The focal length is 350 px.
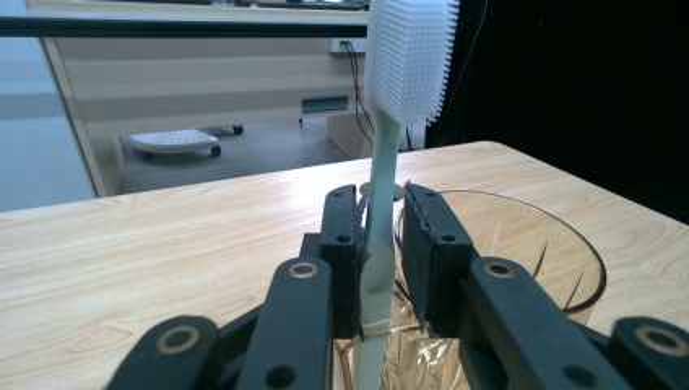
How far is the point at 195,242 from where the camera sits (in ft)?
0.949

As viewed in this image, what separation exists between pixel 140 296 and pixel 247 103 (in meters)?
1.313

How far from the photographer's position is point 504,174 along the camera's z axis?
1.416 ft

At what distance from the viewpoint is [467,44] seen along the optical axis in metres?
1.311

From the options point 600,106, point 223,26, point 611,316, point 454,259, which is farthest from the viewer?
point 600,106

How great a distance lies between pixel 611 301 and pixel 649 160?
3.546 feet

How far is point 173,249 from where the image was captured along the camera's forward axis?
280 millimetres

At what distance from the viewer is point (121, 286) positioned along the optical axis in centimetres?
24.2

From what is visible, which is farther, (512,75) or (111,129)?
(512,75)

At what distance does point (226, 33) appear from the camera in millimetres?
1002

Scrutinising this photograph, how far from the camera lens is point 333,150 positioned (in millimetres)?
2144

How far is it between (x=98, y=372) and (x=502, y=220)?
224mm

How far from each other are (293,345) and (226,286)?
0.692ft

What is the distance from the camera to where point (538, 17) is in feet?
4.179

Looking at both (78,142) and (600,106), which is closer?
(600,106)

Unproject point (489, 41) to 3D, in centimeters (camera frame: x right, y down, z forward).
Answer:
(54.3, -57.6, 131.3)

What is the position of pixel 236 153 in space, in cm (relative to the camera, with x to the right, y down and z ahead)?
(-63.5, -24.4, 206.6)

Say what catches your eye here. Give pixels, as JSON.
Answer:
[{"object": "toothbrush", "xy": [387, 163]}]
